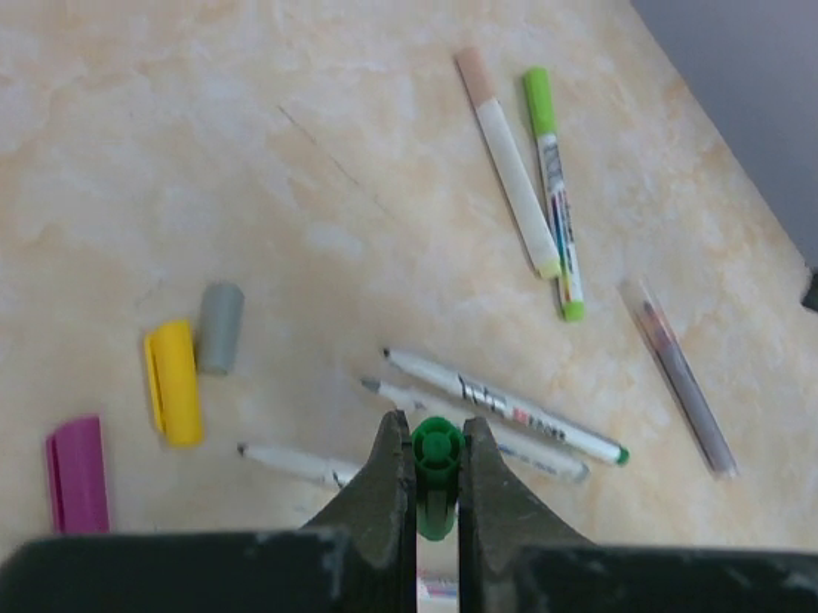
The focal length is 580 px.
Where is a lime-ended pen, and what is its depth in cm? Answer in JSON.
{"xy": [537, 80], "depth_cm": 30.7}
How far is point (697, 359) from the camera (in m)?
0.332
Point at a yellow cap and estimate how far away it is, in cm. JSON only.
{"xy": [171, 356], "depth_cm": 18.9}
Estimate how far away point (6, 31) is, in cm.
19.7
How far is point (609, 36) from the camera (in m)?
0.366
